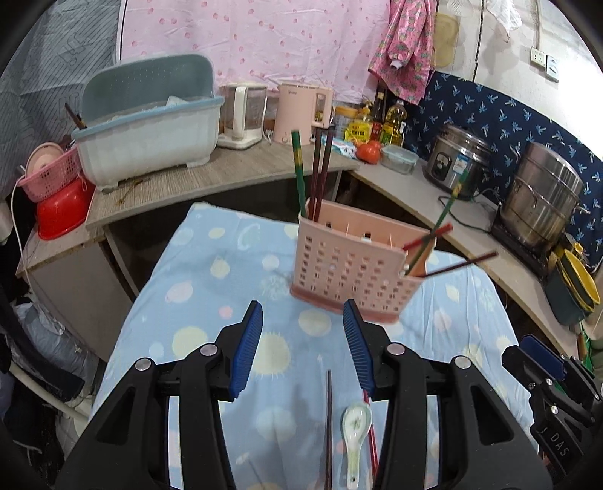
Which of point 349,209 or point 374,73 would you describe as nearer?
point 349,209

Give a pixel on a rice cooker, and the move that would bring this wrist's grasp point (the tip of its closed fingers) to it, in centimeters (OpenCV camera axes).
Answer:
[456, 166], offset (57.5, -32.8, 55.6)

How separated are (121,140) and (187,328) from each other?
0.434 meters

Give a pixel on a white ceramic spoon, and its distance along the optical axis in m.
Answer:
(356, 434), 0.203 m

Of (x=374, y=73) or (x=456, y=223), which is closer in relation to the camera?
(x=456, y=223)

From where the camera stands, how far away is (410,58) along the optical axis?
2.483 feet

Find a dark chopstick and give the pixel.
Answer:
(329, 426)

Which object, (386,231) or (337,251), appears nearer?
(337,251)

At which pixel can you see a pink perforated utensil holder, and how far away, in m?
[354, 271], 0.292 m

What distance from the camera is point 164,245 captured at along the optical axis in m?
0.766

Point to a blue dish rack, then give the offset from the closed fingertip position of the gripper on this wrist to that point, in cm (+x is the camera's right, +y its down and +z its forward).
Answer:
(151, 124), offset (-33.6, -30.4, 25.6)

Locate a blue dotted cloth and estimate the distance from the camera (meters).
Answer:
(211,286), 0.344 meters

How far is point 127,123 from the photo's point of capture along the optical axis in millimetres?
344

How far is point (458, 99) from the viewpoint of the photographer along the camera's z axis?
0.752m

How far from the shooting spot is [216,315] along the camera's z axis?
309 millimetres

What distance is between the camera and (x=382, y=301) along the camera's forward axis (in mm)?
316

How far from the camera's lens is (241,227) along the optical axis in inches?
17.33

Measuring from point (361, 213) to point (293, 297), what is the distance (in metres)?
0.165

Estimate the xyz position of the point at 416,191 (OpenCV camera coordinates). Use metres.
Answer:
(0.391, -0.183, 0.711)

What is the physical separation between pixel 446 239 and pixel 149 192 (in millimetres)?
752

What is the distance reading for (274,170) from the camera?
582 millimetres

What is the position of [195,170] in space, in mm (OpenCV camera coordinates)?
(-280, -196, 540)

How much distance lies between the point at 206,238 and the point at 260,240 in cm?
10.6
